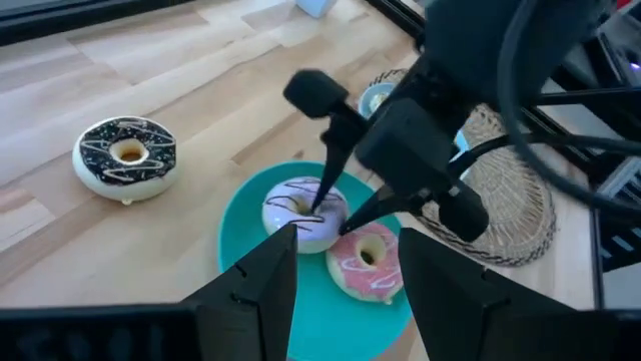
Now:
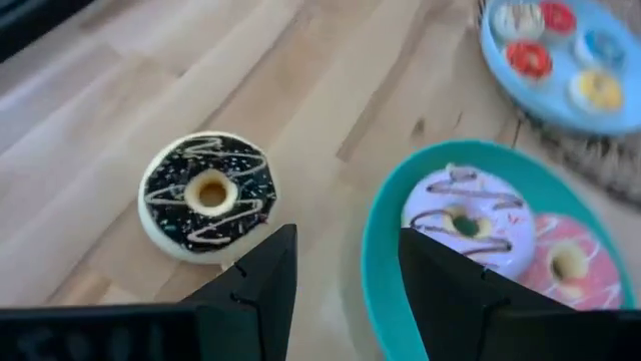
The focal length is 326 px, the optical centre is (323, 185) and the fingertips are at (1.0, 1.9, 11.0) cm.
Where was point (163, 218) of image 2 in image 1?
[89, 156]
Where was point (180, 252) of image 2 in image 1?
[95, 181]
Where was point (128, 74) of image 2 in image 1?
[94, 75]
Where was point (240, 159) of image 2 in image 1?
[157, 137]
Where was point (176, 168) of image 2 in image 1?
[109, 131]
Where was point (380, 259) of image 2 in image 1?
[239, 223]
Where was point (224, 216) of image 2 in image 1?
[134, 166]
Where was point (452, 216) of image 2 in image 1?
[295, 201]
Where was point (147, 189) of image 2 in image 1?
[84, 138]
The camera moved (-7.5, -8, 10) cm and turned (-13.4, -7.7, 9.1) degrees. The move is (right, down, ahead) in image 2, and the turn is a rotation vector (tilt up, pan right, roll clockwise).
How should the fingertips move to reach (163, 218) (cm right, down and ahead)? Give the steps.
Same point in image 1: (89, 156)
Lens distortion: small
Without the rotation = (89, 156) rotated by (13.4, 7.7, -9.1) degrees = (136, 115)
Disparity in y = 115 - 218 = -103 px
Pixels from centre = 115 - 185 = -70 px
Depth = (focal length * move down - pixels from centre * move ahead) / disparity = (326 * (-8) - (-70) * 10) / (-103) = (-2608 - (-700)) / (-103) = -1908 / (-103) = 18.5 cm
Right of the camera = (x - centre x) * depth / focal length = (163 - 323) * 18.5 / 326 = -9.1 cm
Down from the camera = (y - centre y) * depth / focal length = (218 - 185) * 18.5 / 326 = 1.9 cm
From the fingertips = (right, down, depth) - fingertips = (-9.1, 1.9, 18.5) - (1.0, 1.9, 11.0) = (-10.1, 0.0, 7.5) cm
Between the fingers? no
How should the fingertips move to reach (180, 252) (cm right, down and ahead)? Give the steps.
Same point in image 1: (95, 181)
Lens distortion: small
Without the rotation = (95, 181) rotated by (13.4, 7.7, -9.1) degrees = (148, 138)
Disparity in y = 138 - 252 = -114 px
Pixels from centre = 138 - 185 = -47 px
Depth = (focal length * move down - pixels from centre * move ahead) / disparity = (326 * (-8) - (-47) * 10) / (-114) = (-2608 - (-470)) / (-114) = -2138 / (-114) = 18.8 cm
Right of the camera = (x - centre x) * depth / focal length = (180 - 323) * 18.8 / 326 = -8.2 cm
Down from the camera = (y - centre y) * depth / focal length = (252 - 185) * 18.8 / 326 = 3.9 cm
From the fingertips = (right, down, depth) - fingertips = (-8.2, 3.9, 18.8) - (1.0, 1.9, 11.0) = (-9.2, 2.0, 7.8) cm
Between the fingers? no
